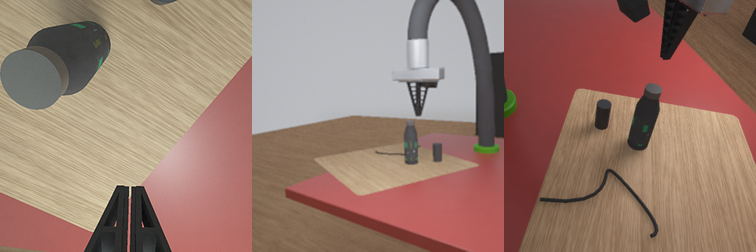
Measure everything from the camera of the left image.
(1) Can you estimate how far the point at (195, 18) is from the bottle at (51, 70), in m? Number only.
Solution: 0.173
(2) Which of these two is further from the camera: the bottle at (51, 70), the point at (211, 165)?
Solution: point at (211, 165)
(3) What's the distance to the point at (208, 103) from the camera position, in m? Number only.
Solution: 0.260
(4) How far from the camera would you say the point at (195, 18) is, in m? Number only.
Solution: 0.220
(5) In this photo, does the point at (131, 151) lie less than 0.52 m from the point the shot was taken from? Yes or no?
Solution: yes
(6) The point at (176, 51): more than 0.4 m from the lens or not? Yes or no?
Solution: no
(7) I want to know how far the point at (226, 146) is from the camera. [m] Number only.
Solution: 0.285
